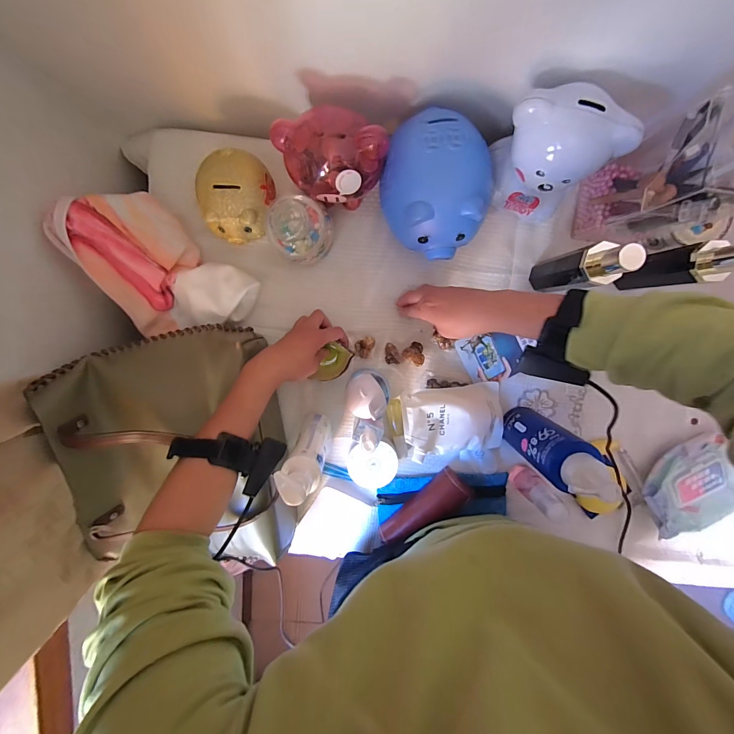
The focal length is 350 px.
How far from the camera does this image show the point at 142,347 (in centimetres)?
48.3

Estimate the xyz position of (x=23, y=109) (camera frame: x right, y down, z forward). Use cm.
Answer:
(-39.6, -29.7, 40.2)

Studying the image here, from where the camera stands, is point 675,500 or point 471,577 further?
point 675,500

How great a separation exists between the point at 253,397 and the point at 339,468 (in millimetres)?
230

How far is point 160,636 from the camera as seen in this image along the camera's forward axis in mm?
254

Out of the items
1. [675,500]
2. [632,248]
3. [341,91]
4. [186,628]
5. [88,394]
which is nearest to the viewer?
[186,628]

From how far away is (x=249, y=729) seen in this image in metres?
0.193

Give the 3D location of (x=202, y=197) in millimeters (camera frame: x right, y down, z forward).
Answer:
(-209, -215, 443)

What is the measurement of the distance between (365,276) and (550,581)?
16.77 inches

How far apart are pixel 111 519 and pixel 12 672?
7.17 inches

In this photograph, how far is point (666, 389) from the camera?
289 mm

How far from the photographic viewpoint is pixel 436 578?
0.280m

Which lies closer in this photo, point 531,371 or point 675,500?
point 531,371

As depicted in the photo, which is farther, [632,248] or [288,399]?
[288,399]

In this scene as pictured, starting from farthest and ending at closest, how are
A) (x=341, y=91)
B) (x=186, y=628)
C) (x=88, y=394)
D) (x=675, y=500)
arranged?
1. (x=675, y=500)
2. (x=88, y=394)
3. (x=341, y=91)
4. (x=186, y=628)

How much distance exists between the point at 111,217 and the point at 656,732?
2.056 feet

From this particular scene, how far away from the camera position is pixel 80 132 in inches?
18.57

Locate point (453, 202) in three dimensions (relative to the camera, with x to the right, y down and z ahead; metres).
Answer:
(0.100, -0.191, 0.405)

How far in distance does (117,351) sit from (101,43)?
396 millimetres

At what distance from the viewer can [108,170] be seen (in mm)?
536

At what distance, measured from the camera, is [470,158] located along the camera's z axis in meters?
0.394

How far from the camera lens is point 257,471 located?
407 mm

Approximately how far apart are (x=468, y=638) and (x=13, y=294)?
572 millimetres
